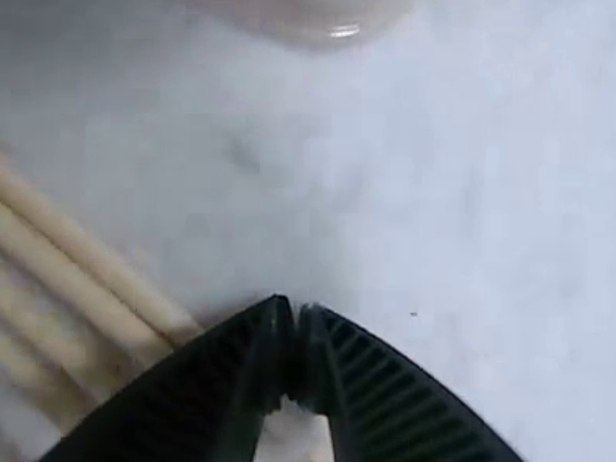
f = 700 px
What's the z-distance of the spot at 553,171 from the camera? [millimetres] 125 millimetres
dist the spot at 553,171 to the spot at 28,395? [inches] 4 inches
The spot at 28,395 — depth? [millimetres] 120 millimetres
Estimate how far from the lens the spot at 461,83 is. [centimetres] 12 centimetres
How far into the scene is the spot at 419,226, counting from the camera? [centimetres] 12 centimetres
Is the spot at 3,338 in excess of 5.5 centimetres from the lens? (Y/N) Y
